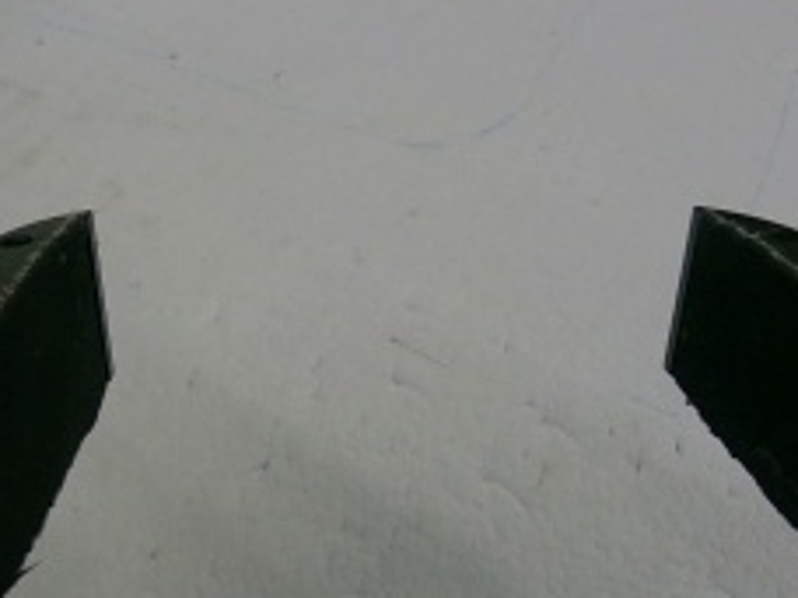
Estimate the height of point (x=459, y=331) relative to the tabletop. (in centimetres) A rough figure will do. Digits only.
0

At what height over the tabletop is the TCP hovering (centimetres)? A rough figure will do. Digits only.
5

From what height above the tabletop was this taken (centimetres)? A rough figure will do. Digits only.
14

